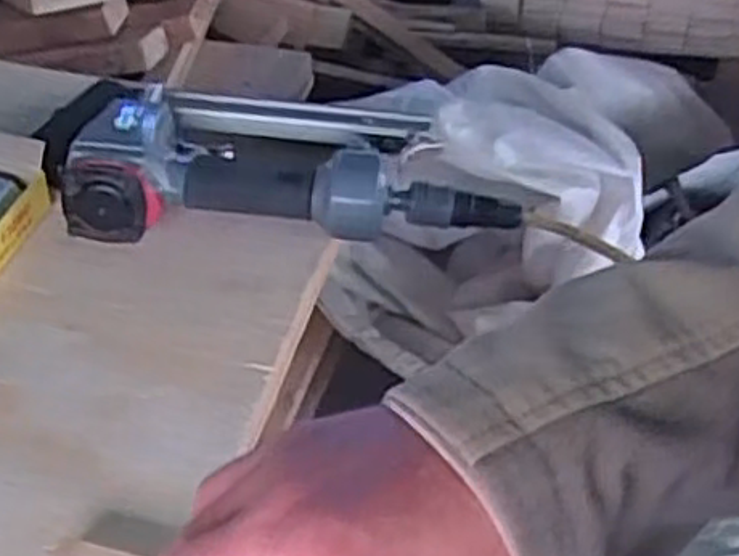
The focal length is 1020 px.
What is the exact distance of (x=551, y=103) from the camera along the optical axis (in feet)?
3.63

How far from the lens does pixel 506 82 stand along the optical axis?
110.8cm

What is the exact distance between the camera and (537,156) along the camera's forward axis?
100.4cm

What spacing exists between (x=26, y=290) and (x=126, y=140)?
110 millimetres

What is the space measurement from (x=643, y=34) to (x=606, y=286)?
151.0 centimetres

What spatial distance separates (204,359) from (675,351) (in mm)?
314

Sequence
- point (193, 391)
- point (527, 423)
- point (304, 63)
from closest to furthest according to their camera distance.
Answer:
1. point (527, 423)
2. point (193, 391)
3. point (304, 63)

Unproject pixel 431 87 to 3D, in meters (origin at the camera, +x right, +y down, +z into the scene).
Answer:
(0.060, -0.189, 1.022)

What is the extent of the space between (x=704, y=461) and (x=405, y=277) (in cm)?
85.3

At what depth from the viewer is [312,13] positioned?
1396 millimetres

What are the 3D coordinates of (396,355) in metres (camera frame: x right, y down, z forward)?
(0.029, 0.088, 1.148)

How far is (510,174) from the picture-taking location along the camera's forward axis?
98.8 cm

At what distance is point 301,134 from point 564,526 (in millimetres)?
448

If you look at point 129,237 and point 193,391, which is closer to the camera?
point 193,391

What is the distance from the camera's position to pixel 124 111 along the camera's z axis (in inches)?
25.61

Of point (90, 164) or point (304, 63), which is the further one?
point (304, 63)

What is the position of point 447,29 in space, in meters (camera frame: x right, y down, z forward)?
(0.111, -0.359, 1.493)

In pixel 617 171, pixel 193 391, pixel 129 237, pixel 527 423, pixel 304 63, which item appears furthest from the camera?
pixel 304 63

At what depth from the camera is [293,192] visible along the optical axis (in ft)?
2.08

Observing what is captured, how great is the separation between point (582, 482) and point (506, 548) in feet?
0.10

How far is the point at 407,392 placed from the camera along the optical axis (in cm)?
34.0

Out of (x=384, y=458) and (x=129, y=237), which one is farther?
(x=129, y=237)

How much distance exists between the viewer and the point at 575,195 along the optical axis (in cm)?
100.0
